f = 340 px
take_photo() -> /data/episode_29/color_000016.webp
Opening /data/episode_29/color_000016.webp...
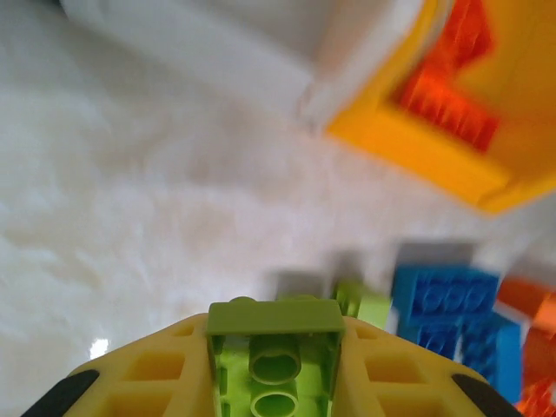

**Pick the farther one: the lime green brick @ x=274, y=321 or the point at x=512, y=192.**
Looks like the point at x=512, y=192.

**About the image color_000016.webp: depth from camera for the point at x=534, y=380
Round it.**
Maybe 0.26 m.

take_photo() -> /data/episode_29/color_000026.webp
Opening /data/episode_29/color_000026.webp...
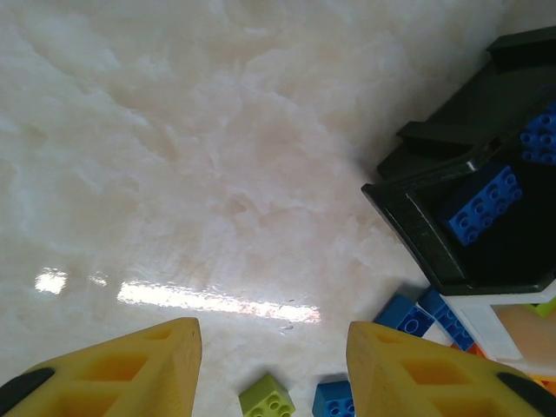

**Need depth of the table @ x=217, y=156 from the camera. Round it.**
Roughly 0.22 m.

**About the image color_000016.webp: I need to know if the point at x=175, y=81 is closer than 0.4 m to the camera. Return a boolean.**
true

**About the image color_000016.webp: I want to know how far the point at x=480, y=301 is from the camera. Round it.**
Somewhere near 0.22 m.

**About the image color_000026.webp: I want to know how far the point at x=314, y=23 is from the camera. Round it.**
0.21 m.

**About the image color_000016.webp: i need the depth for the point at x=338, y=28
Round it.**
I'd say 0.17 m.

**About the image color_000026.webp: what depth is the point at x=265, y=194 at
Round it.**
It's 0.23 m away.

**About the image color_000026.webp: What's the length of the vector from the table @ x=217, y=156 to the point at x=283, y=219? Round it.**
Around 0.06 m.

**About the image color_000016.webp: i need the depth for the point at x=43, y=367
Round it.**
It's roughly 0.19 m from the lens.

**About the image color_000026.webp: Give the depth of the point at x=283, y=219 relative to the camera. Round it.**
Looks like 0.24 m.

